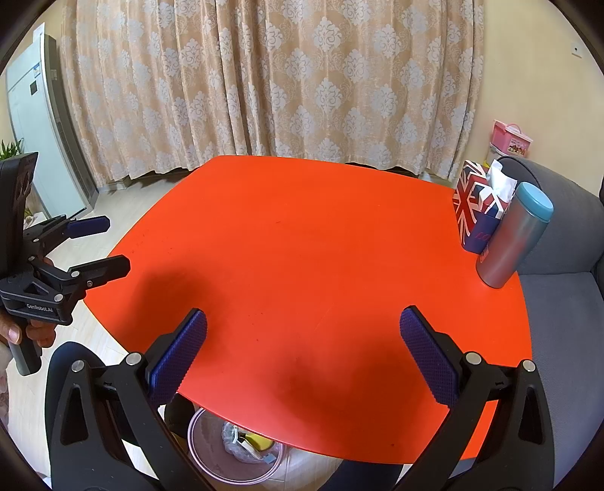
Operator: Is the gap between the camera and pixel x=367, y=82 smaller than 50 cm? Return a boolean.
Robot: false
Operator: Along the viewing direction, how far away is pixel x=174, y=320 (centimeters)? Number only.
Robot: 25.6
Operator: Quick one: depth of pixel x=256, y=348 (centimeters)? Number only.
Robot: 23.5
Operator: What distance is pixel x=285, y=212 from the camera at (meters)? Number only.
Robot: 0.397
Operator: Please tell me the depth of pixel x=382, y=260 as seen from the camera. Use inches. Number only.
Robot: 12.4
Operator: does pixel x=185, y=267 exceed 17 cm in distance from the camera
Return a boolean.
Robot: true
